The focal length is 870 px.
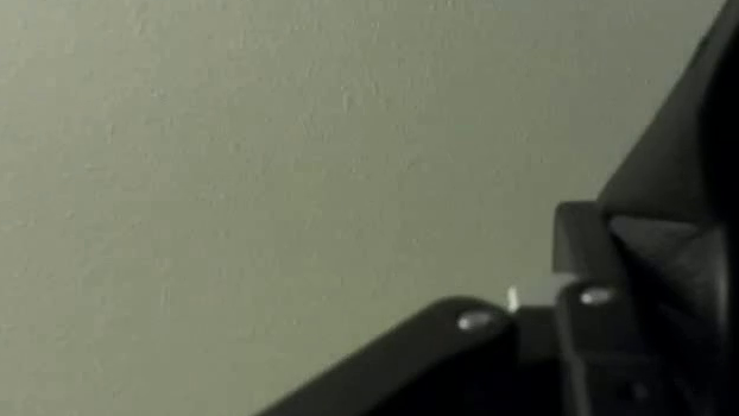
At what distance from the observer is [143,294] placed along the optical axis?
2.445 ft

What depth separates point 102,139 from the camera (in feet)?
2.363

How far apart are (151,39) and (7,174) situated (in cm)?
15.3

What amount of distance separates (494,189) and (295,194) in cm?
17.3

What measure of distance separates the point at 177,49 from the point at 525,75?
0.950 ft

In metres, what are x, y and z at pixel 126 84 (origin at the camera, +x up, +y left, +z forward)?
(0.099, 0.191, 0.715)

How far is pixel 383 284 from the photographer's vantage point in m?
0.767

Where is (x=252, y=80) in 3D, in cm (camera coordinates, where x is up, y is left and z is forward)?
(10.5, 9.4, 72.4)

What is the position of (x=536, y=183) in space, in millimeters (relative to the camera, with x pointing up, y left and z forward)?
(22, -149, 764)

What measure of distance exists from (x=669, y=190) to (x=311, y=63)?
1.976 ft

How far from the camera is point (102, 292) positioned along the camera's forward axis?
0.742m

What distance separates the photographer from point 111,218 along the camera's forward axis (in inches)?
28.79

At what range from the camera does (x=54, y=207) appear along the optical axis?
72.5cm

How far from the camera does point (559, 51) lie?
2.433 ft

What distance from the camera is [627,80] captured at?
29.57 inches

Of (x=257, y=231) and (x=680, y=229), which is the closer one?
(x=680, y=229)

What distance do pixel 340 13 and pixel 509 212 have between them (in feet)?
0.740

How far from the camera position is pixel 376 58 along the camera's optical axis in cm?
73.0

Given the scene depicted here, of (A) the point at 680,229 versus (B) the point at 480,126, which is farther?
(B) the point at 480,126

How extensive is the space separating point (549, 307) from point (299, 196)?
621mm

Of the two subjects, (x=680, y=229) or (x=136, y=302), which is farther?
(x=136, y=302)
